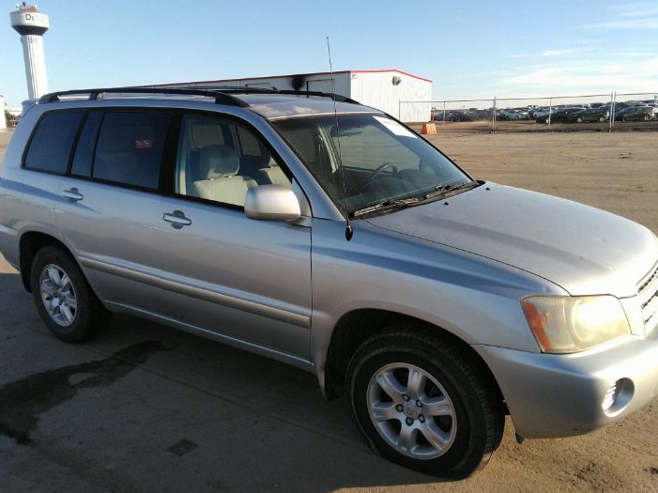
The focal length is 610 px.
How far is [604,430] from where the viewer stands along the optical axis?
11.1 feet

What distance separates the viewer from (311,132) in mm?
3735

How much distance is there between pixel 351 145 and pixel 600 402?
227cm

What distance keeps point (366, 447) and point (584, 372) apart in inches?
50.7

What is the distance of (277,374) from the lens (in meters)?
4.21

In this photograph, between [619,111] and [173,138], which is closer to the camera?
[173,138]

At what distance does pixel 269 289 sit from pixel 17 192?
8.78 feet

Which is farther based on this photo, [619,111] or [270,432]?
[619,111]

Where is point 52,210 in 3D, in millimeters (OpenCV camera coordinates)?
(-2054, -264, 4567)

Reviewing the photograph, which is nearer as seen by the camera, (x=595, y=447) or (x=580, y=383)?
(x=580, y=383)

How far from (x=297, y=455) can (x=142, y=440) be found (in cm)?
90

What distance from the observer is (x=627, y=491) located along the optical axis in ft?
9.35

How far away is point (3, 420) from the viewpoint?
368cm

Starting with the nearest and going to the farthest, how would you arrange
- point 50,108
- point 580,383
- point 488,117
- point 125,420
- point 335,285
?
1. point 580,383
2. point 335,285
3. point 125,420
4. point 50,108
5. point 488,117

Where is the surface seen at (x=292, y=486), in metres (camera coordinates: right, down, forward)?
(-0.18, 1.18, 2.97)

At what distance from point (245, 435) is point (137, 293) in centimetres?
133

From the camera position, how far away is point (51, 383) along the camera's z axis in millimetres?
4150

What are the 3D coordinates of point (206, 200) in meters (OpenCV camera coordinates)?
(-0.74, -0.28, 3.72)

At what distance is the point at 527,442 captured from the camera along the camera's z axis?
3300mm

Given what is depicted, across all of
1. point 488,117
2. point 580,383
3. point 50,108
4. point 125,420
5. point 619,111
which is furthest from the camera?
point 488,117

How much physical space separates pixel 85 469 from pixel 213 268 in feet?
4.15

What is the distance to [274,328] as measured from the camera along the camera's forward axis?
343cm

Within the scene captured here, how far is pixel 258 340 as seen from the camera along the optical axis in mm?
3572
